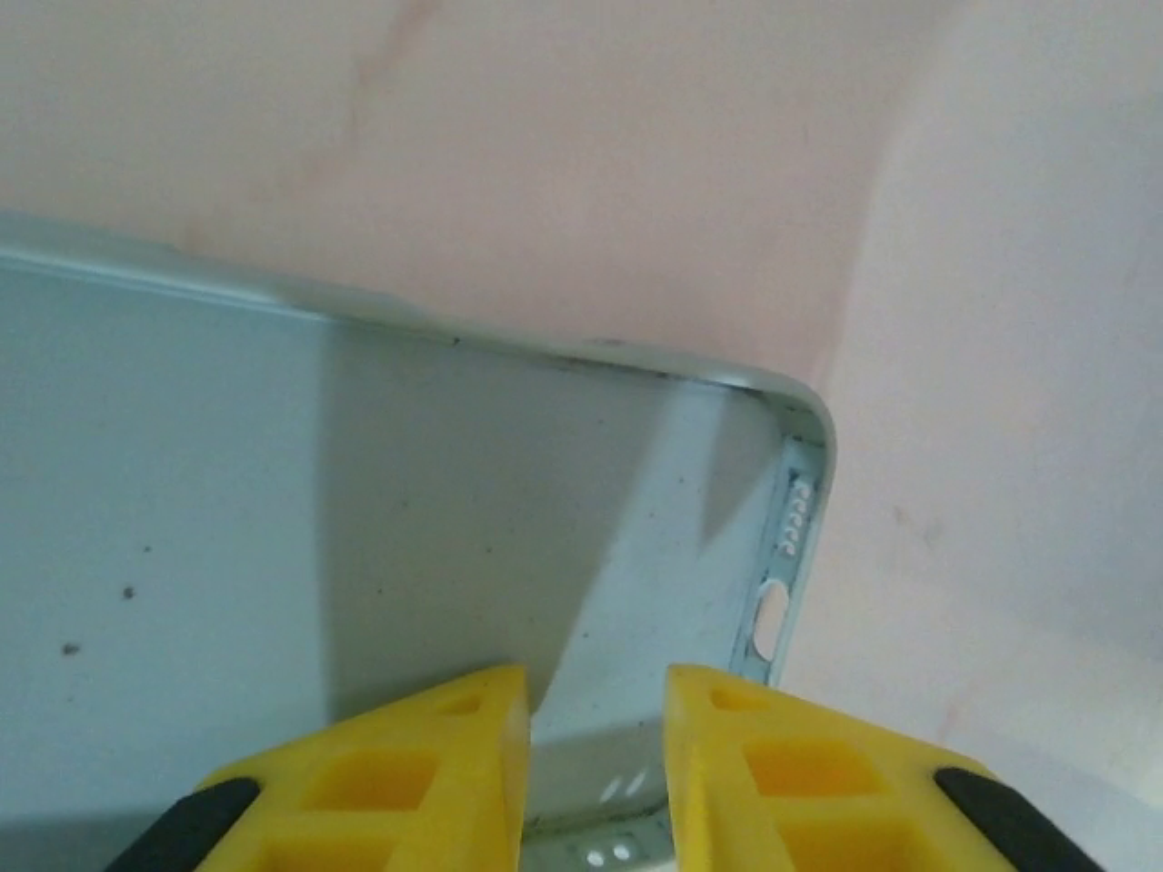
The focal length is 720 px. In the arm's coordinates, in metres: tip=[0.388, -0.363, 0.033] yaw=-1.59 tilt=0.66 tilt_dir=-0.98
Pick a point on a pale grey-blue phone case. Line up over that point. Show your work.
Pale grey-blue phone case: at (273, 509)
Spot straight below the gripper: (562, 678)
Offset right in the image ≈ -0.037 m
Offset up in the image ≈ 0.028 m
Image right, in the arm's axes = (cos(yaw), sin(yaw)) = (cos(-1.59), sin(-1.59)) = (-0.019, -1.000)
Image up, in the arm's axes = (-sin(yaw), cos(yaw)) = (1.000, -0.019)
Move = offset right · image right + offset up · image up = -0.037 · (-0.019, -1.000) + 0.028 · (1.000, -0.019) = (0.029, 0.036) m
Target = tip + move = (0.388, -0.363) + (0.029, 0.036) = (0.417, -0.327) m
Distance to move = √(0.029² + 0.036²) = 0.046 m
Lined up already (within 0.02 m)? 0.046 ≥ 0.02, so no
